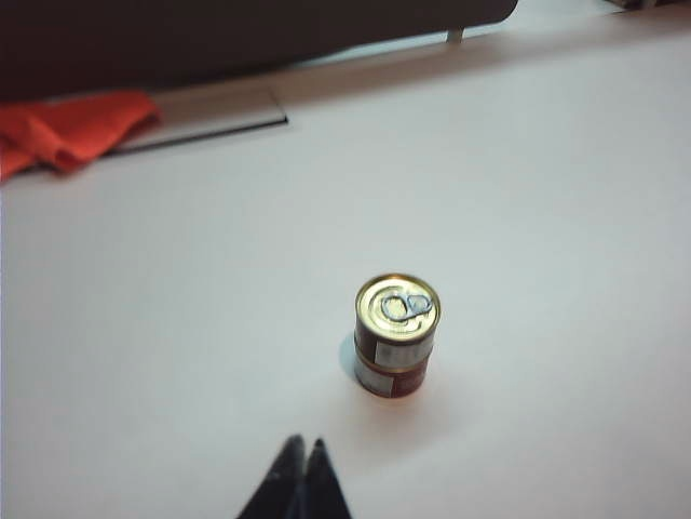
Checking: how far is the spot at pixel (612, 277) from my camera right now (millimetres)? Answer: ~429 millimetres
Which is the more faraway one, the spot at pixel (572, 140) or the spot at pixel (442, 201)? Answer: the spot at pixel (572, 140)
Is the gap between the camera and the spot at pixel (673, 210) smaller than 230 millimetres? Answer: no
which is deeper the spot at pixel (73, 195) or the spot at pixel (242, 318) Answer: the spot at pixel (73, 195)
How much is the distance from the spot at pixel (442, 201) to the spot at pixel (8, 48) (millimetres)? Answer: ~512 millimetres
